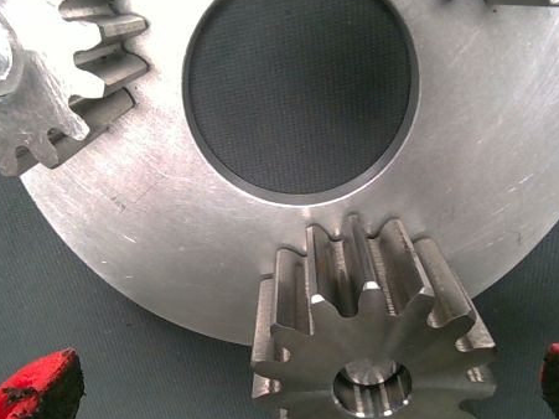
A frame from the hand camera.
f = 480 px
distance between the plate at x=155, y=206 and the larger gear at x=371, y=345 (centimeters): 5.9
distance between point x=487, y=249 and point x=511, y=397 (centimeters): 5.8
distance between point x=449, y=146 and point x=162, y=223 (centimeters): 6.9
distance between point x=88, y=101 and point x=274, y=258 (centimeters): 5.7
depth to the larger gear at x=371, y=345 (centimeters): 9.1
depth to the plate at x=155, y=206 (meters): 0.114
